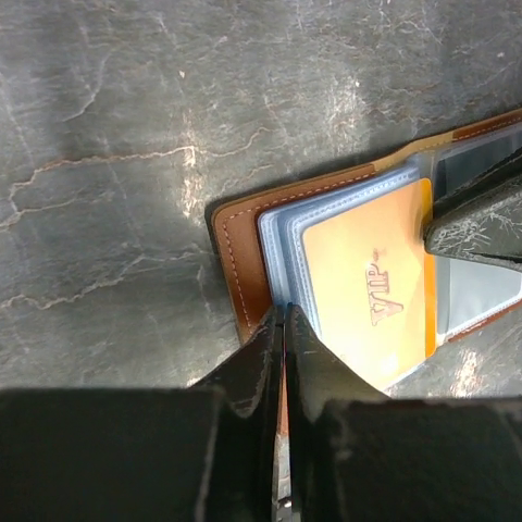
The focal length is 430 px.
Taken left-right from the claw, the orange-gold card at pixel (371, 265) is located 1.3 in right.
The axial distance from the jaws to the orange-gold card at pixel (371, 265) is 0.7 in.
